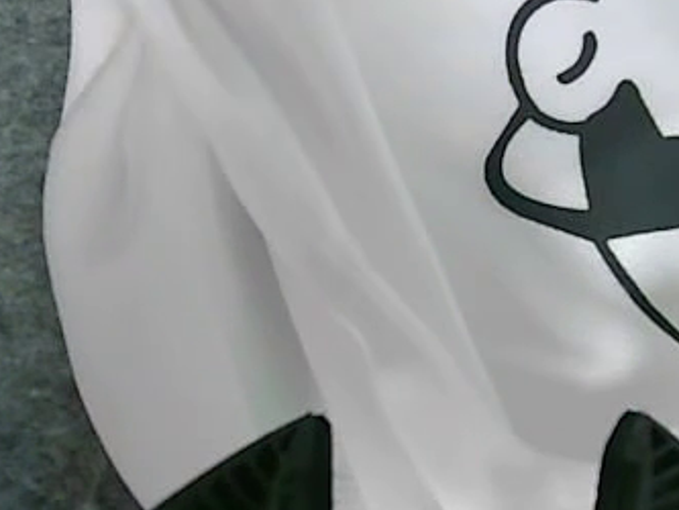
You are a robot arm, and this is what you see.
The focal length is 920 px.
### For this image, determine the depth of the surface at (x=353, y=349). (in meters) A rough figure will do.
roughly 0.14 meters

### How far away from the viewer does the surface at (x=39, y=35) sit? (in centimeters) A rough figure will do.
roughly 17 centimeters

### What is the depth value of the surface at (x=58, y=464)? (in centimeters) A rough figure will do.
roughly 15 centimeters

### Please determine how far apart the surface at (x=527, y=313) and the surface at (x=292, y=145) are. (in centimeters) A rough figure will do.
roughly 5 centimeters

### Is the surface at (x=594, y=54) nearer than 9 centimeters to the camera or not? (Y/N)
N

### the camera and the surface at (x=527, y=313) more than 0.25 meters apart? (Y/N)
N

